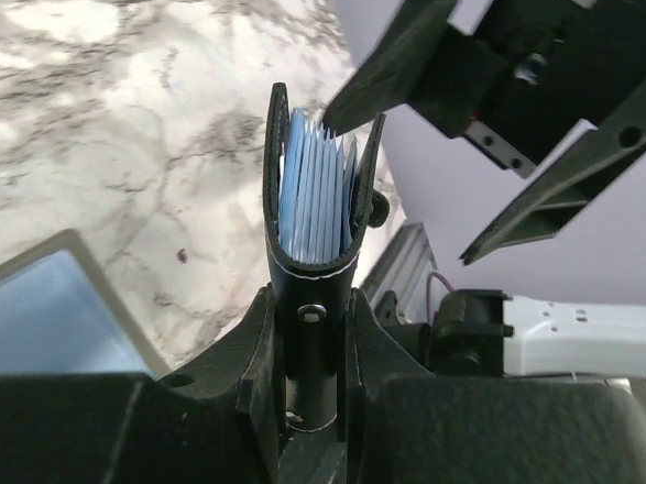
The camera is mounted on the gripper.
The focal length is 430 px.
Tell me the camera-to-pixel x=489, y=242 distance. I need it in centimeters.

Depth: 17.5 cm.

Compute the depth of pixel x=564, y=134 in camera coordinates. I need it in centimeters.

Roughly 21.5 cm.

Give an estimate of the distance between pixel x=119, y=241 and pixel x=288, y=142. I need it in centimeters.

~16.6 cm

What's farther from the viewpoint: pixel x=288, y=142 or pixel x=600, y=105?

Pixel x=600, y=105 sits farther back.

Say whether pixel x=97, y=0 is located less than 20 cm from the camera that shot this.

No

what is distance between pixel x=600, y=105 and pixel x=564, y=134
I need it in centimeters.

2.5 cm or so.

